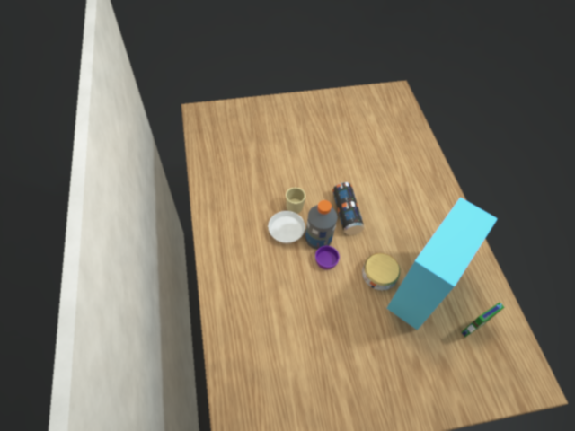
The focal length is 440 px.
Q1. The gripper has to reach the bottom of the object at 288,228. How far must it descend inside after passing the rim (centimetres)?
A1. 1.5 centimeters.

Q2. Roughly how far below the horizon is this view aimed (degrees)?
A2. 57 degrees.

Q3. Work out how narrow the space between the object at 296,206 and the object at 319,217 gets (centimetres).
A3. 5.1 centimeters.

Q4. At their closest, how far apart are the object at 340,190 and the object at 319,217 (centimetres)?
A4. 2.6 centimeters.

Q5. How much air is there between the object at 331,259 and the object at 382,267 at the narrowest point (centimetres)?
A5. 6.0 centimeters.

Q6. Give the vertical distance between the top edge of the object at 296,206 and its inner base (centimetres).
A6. 4.5 centimeters.

